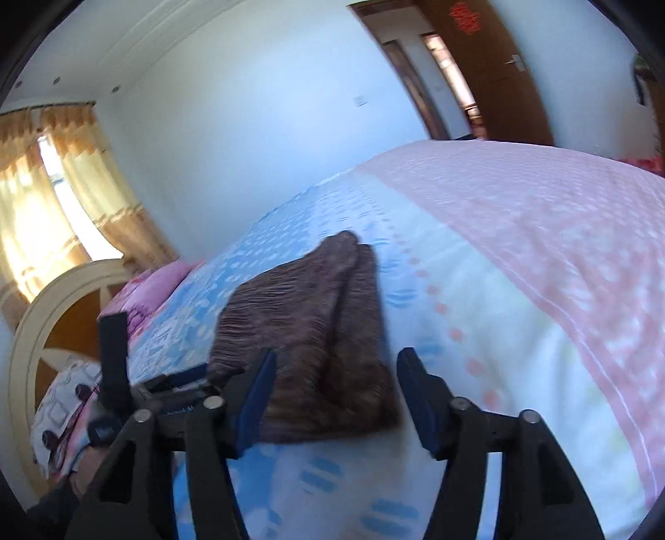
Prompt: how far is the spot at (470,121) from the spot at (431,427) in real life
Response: Around 4.85 m

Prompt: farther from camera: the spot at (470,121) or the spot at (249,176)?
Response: The spot at (470,121)

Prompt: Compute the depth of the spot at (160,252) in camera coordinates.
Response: Around 1.64 m

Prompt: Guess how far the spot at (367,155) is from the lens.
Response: Around 2.06 m

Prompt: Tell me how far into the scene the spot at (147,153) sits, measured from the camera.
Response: Around 1.84 m

